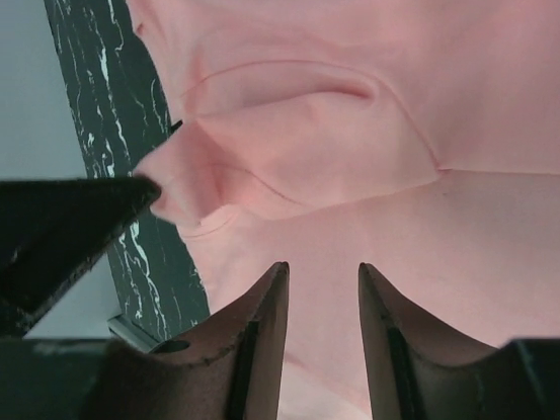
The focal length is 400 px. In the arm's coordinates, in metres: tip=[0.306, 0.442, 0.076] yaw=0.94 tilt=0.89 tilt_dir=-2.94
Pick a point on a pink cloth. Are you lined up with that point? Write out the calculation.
Pink cloth: at (436, 129)
Going straight down, the gripper lands at: (406, 233)
Offset right in the image ~ 0.013 m
Offset up in the image ~ 0.049 m
Image right, in the arm's axes = (cos(yaw), sin(yaw)) = (cos(0.94), sin(0.94)) = (0.590, 0.808)
Image up, in the arm's axes = (-sin(yaw), cos(yaw)) = (-0.808, 0.590)
Move = offset right * image right + offset up * image up = 0.013 * (0.590, 0.808) + 0.049 * (-0.808, 0.590) = (-0.032, 0.039) m
Target = tip + move = (0.306, 0.442) + (-0.032, 0.039) = (0.274, 0.481) m
Length of the move = sqrt((-0.032)**2 + 0.039**2) = 0.050 m
Lined up (within 0.02 m)? 0.050 >= 0.02, so no
